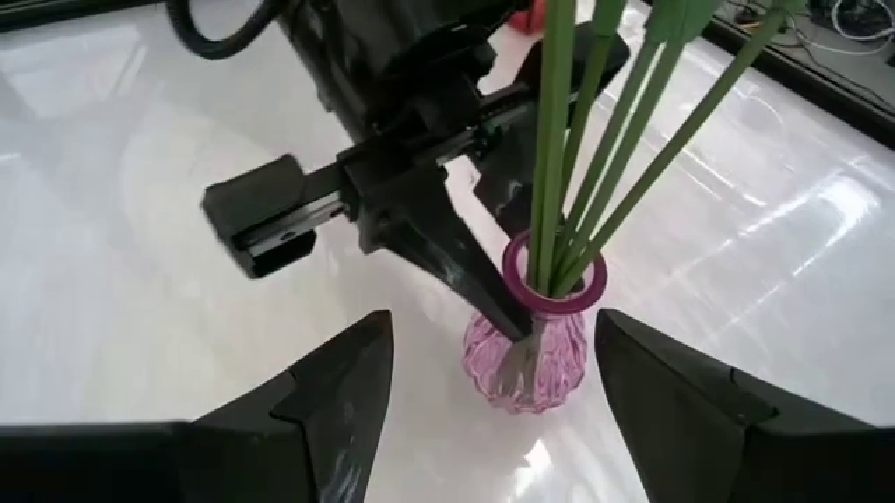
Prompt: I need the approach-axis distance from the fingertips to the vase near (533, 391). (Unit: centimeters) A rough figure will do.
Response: About 7 centimeters, forward only.

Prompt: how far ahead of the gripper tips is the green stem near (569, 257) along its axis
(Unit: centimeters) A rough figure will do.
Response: Around 6 centimeters forward.

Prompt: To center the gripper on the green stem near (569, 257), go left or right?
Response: It's right for the green stem near (569, 257).

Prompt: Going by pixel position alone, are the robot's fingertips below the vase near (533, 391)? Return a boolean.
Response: False.

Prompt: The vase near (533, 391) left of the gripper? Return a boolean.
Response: False

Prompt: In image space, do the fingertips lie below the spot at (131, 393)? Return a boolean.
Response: False.

